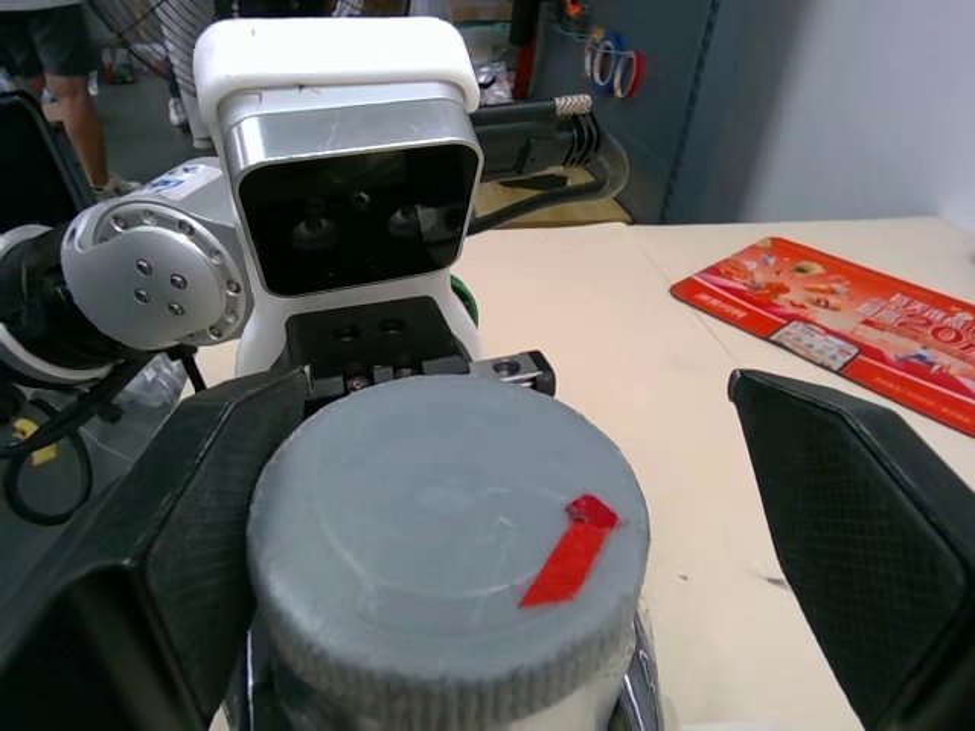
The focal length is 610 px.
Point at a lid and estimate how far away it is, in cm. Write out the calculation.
Position in the image: (412, 510)
Edge pixels: (250, 552), (646, 552)
Size in the image = 646 - 250 = 396 px
Real size ≈ 4.4 cm
Depth = focal length × real size / size in the image = 610 × 4.4 / 396 = 6.8 cm
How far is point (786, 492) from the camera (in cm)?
8.2
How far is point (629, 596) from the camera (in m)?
0.064
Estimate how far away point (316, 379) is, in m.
0.128
